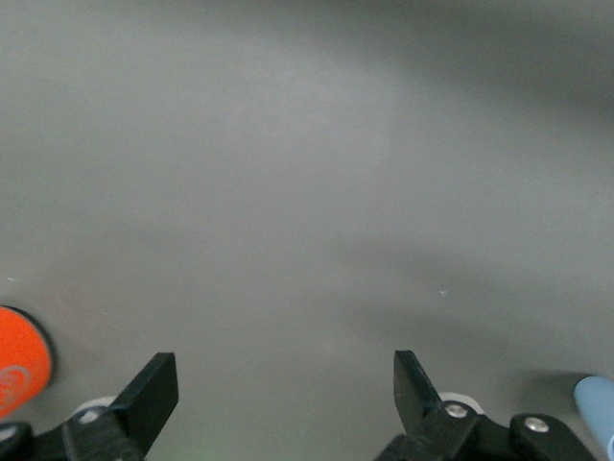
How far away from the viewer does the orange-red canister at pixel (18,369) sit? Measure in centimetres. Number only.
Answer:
59.8
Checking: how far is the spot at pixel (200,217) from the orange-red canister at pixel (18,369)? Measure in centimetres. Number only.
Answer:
39.1
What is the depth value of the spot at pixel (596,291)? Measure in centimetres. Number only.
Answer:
48.9
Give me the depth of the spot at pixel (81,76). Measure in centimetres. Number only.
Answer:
55.8
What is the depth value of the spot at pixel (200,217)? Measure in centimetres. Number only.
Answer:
56.8
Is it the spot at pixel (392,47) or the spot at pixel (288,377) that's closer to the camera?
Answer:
spot at pixel (392,47)
